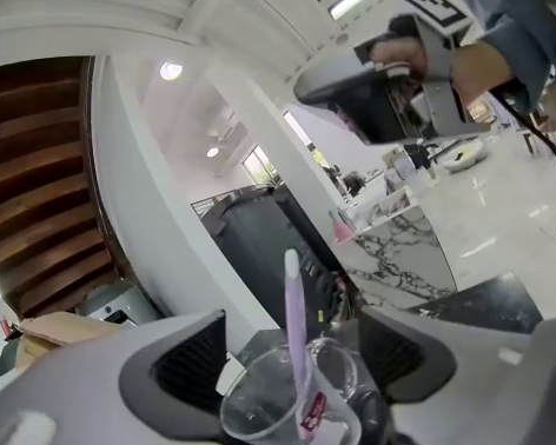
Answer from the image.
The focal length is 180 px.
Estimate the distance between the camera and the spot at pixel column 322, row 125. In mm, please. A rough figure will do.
5297 mm

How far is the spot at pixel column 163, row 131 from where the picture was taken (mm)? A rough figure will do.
4795 mm

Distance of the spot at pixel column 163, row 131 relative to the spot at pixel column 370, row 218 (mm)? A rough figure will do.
6342 mm

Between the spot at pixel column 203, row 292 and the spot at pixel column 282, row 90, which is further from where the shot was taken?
the spot at pixel column 282, row 90

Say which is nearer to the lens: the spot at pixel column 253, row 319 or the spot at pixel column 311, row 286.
the spot at pixel column 253, row 319

